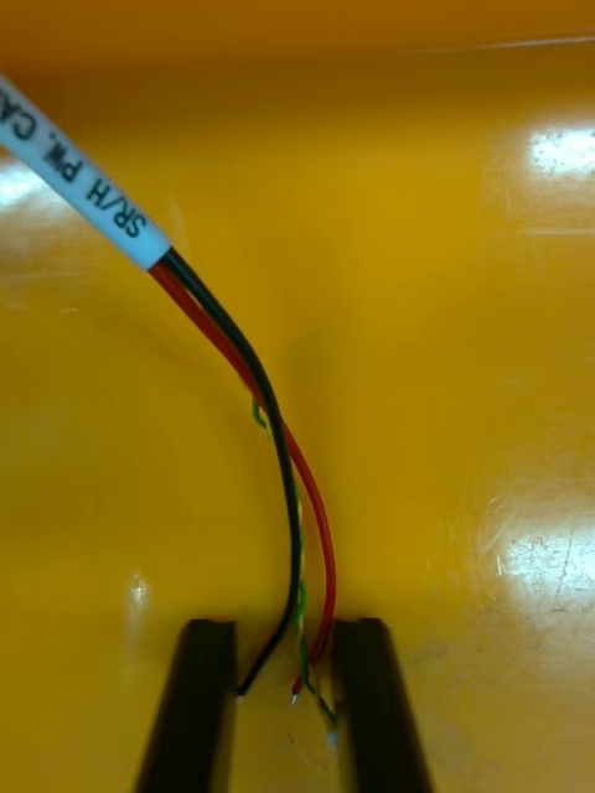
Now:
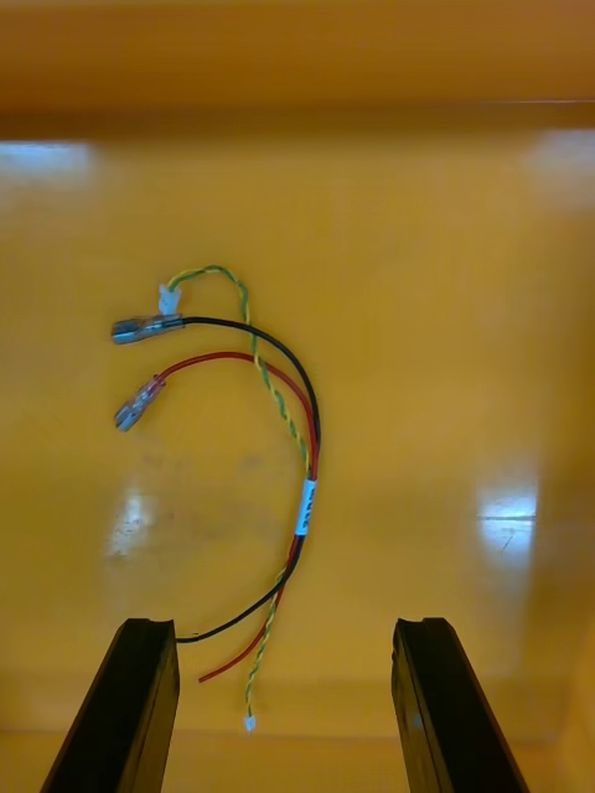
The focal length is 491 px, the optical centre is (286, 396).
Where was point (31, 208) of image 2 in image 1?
[60, 252]
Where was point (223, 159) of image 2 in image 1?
[417, 148]
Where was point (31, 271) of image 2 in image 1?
[57, 363]
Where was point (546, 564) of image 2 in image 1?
out of view
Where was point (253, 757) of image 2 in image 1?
out of view
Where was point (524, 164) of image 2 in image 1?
out of view
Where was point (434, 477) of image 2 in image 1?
out of view
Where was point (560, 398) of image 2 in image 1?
out of view
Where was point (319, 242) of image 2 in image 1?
[575, 289]
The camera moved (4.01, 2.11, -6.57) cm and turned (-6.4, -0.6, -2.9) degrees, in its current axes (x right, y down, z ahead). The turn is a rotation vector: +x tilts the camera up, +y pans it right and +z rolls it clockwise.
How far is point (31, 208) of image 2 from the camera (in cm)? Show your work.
Match in image 1: (60, 252)
Lens distortion: small
With the camera's turn undone = (60, 252) rotated by (6.4, 0.6, 2.9) degrees = (66, 179)
Disparity in x = 66 − 31 = 35 px
Pixels from centre = 66 − 286 = -220 px
Depth = (focal length × move right − pixels from centre × move ahead) ÷ disparity = (491 × 4.01 − (-220) × (-6.57)) ÷ 35 = (1968.91 − 1445.4) ÷ 35 = 523.51 ÷ 35 = 15.0 cm
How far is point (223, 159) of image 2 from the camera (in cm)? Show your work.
Match in image 1: (417, 148)
Lens distortion: small
With the camera's turn undone = (417, 148) rotated by (6.4, 0.6, 2.9) degrees = (446, 82)
Disparity in x = 446 − 223 = 223 px
Pixels from centre = 446 − 286 = 160 px
Depth = (focal length × move right − pixels from centre × move ahead) ÷ disparity = (491 × 4.01 − 160 × (-6.57)) ÷ 223 = (1968.91 − (-1051.2)) ÷ 223 = 3020.11 ÷ 223 = 13.5 cm
